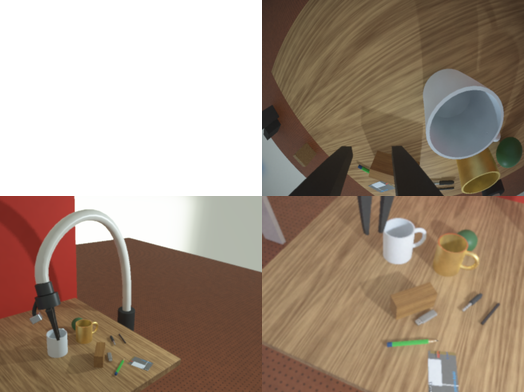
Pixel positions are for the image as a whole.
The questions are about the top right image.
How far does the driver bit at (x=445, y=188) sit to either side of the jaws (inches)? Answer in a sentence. The arm's lateral step to align the jaws with the driver bit at (x=445, y=188) is 7.1 inches to the right.
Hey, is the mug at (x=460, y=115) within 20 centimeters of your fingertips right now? Yes
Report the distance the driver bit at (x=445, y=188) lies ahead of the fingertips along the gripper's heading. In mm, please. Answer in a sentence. The fingertips would come level with the driver bit at (x=445, y=188) after a forward move of 114 millimeters.
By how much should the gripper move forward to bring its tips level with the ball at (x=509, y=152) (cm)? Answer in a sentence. Only counting the approach direction, the ball at (x=509, y=152) is forward of the fingertip plane by 1.7 centimeters.
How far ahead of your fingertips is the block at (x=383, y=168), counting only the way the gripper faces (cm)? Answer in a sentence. The forward offset of the block at (x=383, y=168) from the gripper's fingertips along the gripper's pointing direction is 9.6 centimeters.
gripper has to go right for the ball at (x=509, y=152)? Yes
